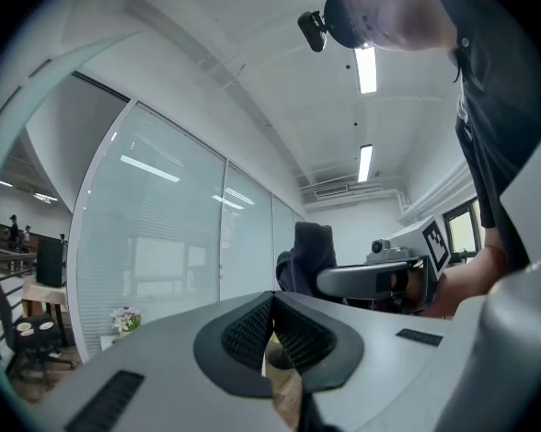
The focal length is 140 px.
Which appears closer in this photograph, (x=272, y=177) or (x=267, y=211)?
(x=267, y=211)

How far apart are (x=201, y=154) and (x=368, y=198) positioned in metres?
3.860

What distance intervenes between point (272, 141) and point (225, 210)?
1825mm

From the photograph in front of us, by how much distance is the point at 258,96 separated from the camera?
5.468ft

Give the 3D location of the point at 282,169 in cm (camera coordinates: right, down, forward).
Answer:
(24.1, -98.9, 287.2)

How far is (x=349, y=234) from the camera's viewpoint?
10.988ft

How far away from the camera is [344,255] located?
325.8cm

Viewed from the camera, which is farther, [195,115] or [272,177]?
[272,177]

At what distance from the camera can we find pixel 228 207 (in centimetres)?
142.7

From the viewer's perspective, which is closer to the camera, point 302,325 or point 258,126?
point 302,325

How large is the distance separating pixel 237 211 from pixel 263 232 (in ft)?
1.805

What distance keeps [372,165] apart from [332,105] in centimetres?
194.3

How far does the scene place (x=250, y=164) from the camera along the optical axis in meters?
1.886

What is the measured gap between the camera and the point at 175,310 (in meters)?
0.760

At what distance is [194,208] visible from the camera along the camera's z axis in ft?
3.557

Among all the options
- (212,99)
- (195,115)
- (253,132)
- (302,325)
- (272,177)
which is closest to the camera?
(302,325)

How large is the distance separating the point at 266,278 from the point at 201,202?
127.9cm

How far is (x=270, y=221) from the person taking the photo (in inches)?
84.34

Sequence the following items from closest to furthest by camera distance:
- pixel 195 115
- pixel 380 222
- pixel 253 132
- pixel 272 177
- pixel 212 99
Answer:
pixel 195 115 < pixel 212 99 < pixel 253 132 < pixel 272 177 < pixel 380 222

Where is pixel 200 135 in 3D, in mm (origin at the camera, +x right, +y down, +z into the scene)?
(-686, -794, 1183)

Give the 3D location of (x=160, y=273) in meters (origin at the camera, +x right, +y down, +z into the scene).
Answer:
(-0.746, 0.380, 0.753)

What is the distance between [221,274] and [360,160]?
2654mm

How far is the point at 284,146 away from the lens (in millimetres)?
2606
